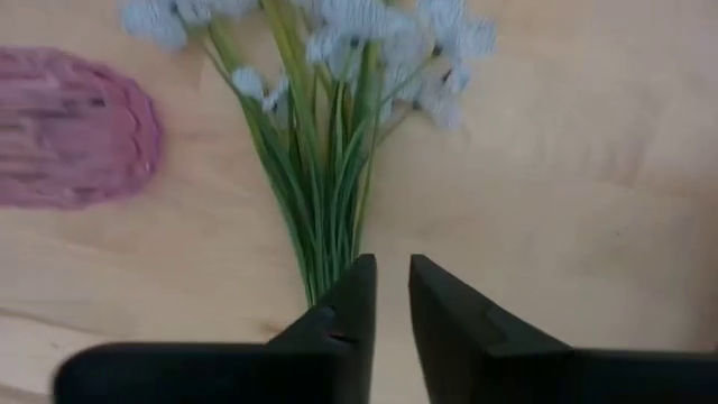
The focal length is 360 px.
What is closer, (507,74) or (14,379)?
(507,74)

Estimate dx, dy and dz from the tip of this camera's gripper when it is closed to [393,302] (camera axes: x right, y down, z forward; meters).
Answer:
(0.007, 0.033, 0.081)

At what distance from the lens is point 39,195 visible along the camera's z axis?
0.635 ft

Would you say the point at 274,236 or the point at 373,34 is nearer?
the point at 373,34

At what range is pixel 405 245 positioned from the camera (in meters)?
0.185

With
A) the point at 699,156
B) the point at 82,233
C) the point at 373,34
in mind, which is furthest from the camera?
the point at 82,233

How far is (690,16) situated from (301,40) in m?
0.175

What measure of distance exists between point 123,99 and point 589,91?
0.226m

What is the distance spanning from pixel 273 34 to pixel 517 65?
0.115m

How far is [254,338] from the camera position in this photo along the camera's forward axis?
0.653ft

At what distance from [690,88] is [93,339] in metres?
0.336

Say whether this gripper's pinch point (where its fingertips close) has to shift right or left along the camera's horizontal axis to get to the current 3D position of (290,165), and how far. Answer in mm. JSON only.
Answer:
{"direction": "left", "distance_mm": 43}

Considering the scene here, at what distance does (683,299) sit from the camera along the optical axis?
0.181 metres

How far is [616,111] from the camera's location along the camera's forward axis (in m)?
0.169

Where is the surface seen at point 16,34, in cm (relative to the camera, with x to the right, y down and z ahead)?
(-17.4, -8.6, 18.2)

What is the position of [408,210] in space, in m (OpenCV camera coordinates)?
(0.024, 0.003, 0.182)

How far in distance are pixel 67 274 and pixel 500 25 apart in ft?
0.863

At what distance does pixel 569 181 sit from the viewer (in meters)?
0.175

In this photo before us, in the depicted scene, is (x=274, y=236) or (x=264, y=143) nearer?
(x=264, y=143)

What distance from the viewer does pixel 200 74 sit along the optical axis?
0.586 ft

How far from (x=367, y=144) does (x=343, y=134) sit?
1.2 cm

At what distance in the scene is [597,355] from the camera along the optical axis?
35 mm

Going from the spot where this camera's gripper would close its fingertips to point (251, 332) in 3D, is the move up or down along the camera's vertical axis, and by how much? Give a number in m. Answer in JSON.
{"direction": "down", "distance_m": 0.052}

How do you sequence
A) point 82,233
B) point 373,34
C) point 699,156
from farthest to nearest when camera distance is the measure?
point 82,233 → point 699,156 → point 373,34

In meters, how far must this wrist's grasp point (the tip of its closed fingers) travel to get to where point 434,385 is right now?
0.037

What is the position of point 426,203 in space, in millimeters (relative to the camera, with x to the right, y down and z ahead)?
(33, 0, 181)

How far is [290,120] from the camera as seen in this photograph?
166mm
